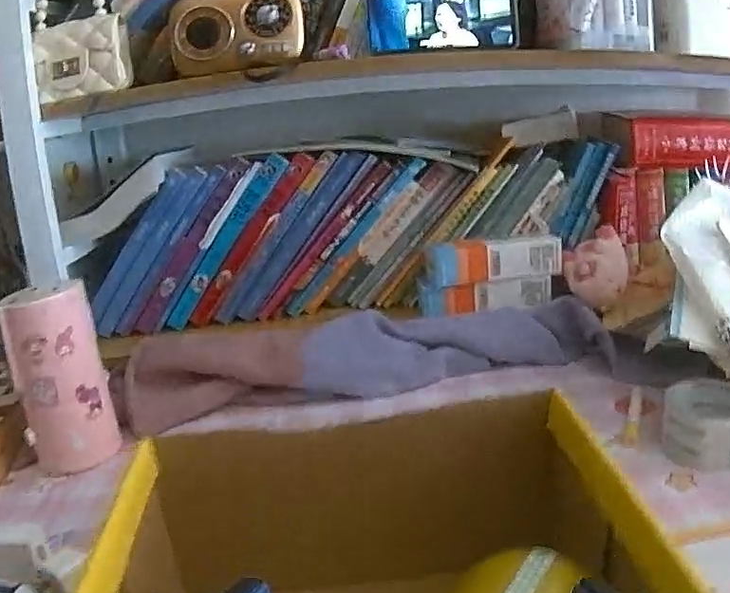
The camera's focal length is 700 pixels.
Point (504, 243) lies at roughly 76.6 cm from the camera.
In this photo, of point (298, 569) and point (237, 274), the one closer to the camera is point (298, 569).
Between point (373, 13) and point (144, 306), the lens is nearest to point (373, 13).
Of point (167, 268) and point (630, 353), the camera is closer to point (630, 353).
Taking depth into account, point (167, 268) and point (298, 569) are 50.0 cm apart.
